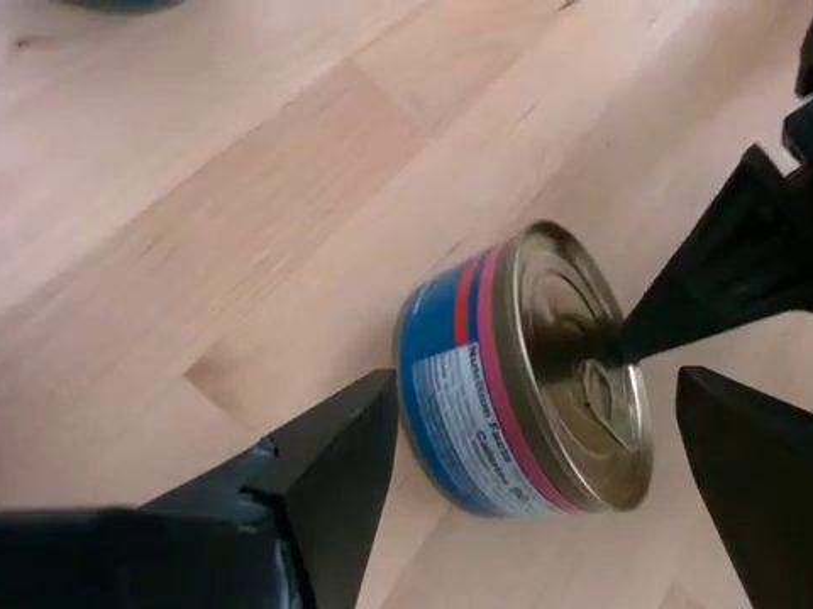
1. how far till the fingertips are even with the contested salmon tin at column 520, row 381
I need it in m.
Approx. 0.038m
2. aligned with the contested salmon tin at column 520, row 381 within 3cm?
Yep
